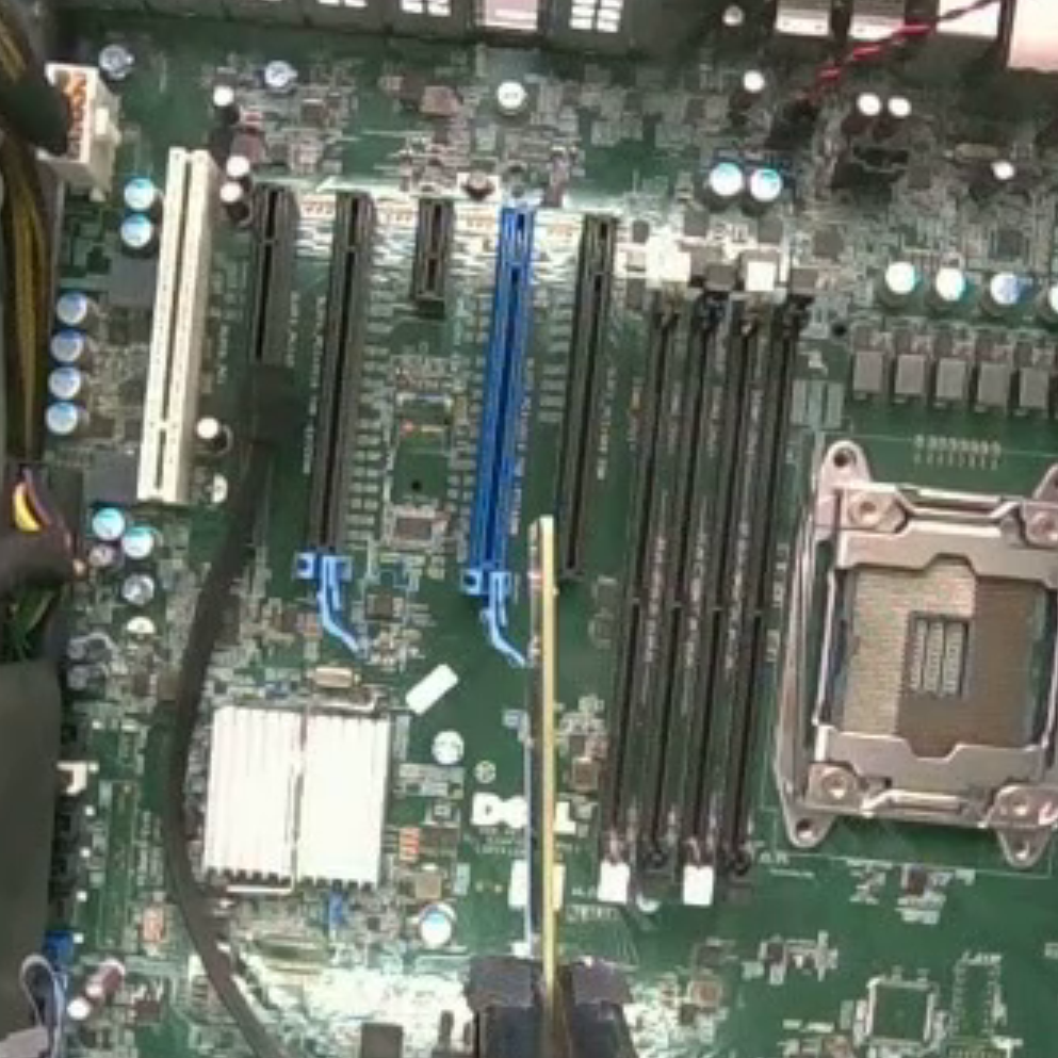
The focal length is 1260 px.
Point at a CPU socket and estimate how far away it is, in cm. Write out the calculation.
Position in the image: (938, 621)
Edges: (920, 818), (952, 490)
Apparent size = √((952 − 920)² + (818 − 490)²) = 330 px
True size ≈ 8.3 cm
Depth = focal length × true size ÷ apparent size = 1260 × 8.3 ÷ 330 = 31.7 cm
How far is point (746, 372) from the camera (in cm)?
31.7
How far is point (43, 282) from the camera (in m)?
0.307
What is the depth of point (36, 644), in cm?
29.8
